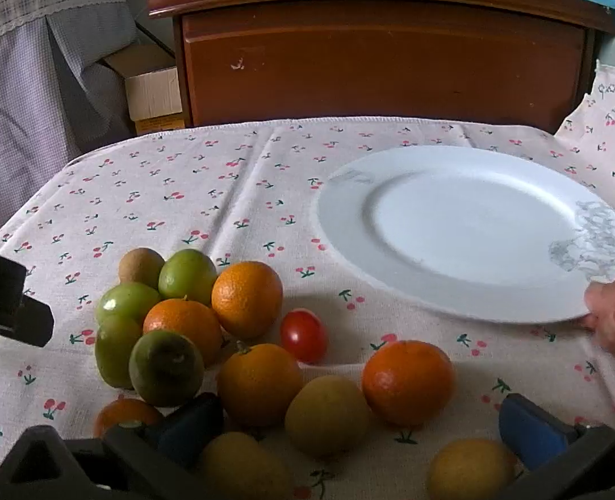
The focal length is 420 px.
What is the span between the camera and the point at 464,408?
14.2cm

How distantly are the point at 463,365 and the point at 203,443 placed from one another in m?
0.105

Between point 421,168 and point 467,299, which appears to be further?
point 421,168

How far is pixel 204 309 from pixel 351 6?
33.8cm

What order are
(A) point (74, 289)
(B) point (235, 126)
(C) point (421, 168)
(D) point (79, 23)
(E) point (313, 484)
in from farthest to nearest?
(D) point (79, 23)
(B) point (235, 126)
(C) point (421, 168)
(A) point (74, 289)
(E) point (313, 484)

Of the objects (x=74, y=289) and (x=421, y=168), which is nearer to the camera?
(x=74, y=289)

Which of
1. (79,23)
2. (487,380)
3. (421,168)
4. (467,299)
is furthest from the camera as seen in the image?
(79,23)

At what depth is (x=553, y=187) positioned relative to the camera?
0.865ft

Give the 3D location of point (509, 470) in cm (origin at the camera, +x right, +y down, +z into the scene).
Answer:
(5.8, 6.4, 10.1)

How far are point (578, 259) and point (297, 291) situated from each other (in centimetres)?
15.8

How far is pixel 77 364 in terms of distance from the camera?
0.178 m

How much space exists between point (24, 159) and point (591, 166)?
728 millimetres

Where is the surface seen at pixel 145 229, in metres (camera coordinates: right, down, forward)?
(-0.113, -0.016, 0.280)

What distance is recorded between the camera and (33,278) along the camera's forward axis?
9.67 inches

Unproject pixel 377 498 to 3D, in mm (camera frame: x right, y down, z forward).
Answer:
(21, 79, 117)

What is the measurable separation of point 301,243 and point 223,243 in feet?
0.156

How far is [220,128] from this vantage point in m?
0.438

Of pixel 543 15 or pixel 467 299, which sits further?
pixel 543 15

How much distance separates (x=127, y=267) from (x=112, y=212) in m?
0.134

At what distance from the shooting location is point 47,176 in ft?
1.789

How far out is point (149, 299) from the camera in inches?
7.25

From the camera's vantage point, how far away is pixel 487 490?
0.097 metres

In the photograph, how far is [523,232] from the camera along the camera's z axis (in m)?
0.235
